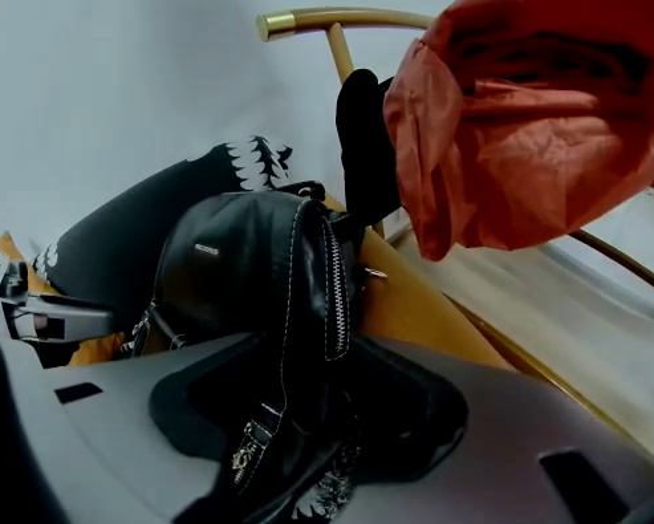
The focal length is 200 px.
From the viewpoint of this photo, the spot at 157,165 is 24.0 cm away.
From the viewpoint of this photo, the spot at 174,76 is 17.2 cm away.
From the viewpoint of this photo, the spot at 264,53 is 20.1 cm away.
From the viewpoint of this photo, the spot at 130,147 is 20.4 cm away.
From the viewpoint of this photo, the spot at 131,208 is 22.6 cm away.
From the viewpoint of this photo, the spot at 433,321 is 13.5 cm away.
